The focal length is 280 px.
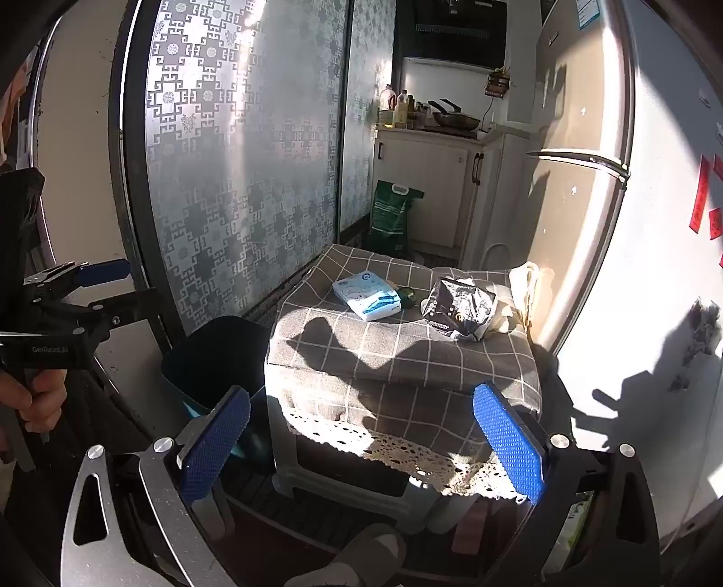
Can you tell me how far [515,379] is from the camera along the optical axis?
22.9cm

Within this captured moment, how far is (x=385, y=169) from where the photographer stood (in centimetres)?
147.3

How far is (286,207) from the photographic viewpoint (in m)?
0.871

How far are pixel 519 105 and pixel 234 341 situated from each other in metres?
1.662

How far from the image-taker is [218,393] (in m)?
0.593

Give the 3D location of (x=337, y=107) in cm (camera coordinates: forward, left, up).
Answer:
(95.0, 10.4, 82.9)

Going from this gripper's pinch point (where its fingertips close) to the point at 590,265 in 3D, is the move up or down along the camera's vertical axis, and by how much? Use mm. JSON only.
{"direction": "up", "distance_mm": 77}

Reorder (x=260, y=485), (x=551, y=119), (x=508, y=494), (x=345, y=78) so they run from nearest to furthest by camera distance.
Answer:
(x=508, y=494) < (x=551, y=119) < (x=260, y=485) < (x=345, y=78)

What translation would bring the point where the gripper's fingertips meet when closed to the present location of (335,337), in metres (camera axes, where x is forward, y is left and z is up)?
(0.146, 0.027, 0.003)

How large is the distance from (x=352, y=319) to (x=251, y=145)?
24.61 inches

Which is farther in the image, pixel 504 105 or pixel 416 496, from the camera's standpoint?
pixel 504 105

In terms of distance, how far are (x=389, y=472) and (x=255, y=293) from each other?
0.674 metres

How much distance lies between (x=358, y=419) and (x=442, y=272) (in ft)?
0.828

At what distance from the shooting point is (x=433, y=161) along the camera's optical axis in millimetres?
1353

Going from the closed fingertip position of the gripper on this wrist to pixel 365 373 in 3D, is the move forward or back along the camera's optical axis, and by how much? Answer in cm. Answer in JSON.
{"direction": "forward", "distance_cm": 11.9}

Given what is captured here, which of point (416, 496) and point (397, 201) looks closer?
point (416, 496)

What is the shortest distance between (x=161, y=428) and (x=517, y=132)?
109.6cm

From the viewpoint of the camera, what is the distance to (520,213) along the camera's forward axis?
482 millimetres

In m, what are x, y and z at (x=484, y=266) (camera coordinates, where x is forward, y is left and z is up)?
(0.690, -0.329, 0.101)

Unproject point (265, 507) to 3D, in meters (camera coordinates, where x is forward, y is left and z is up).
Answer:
(0.456, 0.210, -0.444)

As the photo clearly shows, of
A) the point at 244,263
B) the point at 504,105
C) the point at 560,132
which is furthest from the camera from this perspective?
the point at 504,105

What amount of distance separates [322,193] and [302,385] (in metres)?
0.973

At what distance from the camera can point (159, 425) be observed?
0.476 m

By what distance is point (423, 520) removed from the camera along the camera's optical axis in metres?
0.403

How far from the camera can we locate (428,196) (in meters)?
1.474

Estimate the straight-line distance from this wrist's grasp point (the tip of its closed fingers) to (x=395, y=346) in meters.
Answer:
0.137

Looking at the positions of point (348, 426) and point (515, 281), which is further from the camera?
point (515, 281)
